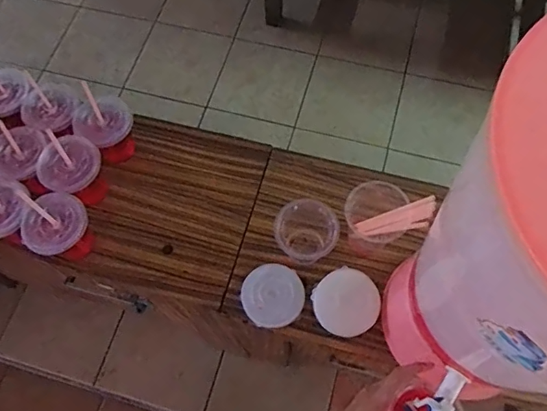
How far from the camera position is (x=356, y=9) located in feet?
5.307

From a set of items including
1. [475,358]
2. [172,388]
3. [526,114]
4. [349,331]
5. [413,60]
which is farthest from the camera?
[413,60]

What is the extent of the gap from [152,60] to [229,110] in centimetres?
32.5

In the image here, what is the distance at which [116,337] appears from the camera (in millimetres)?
1251

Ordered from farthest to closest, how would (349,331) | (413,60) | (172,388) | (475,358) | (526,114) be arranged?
(413,60)
(172,388)
(349,331)
(475,358)
(526,114)

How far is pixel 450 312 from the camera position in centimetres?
52.3

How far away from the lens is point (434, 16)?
5.165 feet

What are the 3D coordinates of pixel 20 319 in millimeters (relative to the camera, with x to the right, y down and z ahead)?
(-663, 299, 1272)

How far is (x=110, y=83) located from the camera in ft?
5.140

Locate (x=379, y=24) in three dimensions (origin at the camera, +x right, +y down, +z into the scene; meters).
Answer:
(0.348, -0.596, 1.607)

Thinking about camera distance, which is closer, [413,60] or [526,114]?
[526,114]

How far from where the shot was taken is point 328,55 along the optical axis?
1.613 m

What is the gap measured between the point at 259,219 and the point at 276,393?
0.608 meters

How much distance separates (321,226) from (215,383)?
0.638 meters

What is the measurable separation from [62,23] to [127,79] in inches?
12.59

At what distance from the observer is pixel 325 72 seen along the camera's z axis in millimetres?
1596

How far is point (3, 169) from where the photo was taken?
71.8 cm

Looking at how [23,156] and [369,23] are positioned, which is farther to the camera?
[369,23]

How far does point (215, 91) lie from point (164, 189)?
0.829m

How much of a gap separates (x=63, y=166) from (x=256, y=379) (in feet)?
2.445

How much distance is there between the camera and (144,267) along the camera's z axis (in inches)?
29.83

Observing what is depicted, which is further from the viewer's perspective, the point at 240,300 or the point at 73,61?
the point at 73,61

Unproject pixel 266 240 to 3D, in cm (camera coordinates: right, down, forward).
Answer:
(-1.0, 5.5, 77.1)
